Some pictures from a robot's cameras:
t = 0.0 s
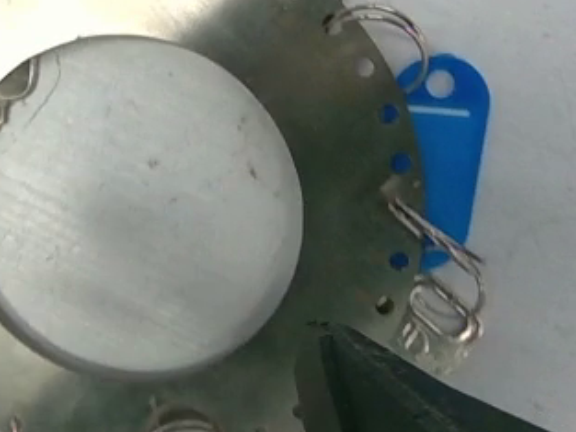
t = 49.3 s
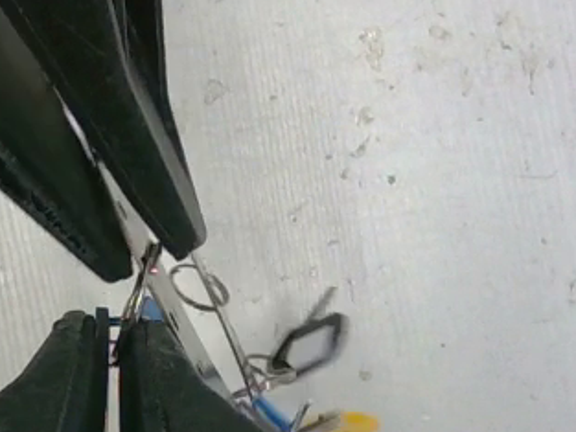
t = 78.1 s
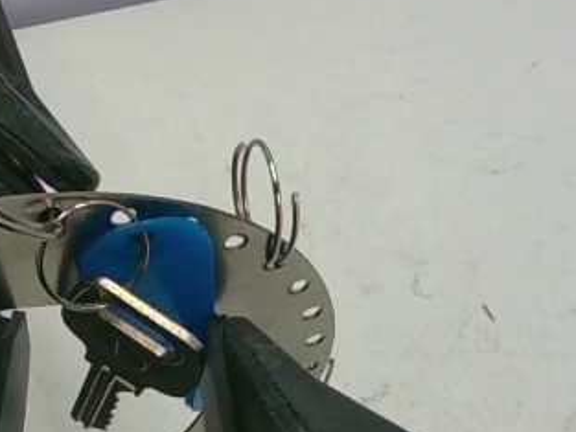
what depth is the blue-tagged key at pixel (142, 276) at 12.6 centimeters.
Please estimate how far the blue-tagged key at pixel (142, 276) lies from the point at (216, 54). 55.8 centimeters.
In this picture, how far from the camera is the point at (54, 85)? 62.1 centimeters.
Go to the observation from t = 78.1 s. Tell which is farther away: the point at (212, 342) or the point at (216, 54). The point at (216, 54).
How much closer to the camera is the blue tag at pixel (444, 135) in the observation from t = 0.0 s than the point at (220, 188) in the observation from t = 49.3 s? 20.3 centimeters.
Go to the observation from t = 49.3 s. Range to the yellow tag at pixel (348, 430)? 38.6 centimeters.
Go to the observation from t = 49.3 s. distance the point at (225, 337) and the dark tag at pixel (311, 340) 4.1 centimeters.
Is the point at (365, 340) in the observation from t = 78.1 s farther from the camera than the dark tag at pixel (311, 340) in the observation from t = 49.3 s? Yes.
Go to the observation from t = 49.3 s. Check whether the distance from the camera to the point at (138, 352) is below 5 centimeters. No.
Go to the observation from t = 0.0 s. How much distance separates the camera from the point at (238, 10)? 18.4 centimeters.
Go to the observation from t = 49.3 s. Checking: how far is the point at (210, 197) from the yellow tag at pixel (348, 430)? 12.8 centimeters.
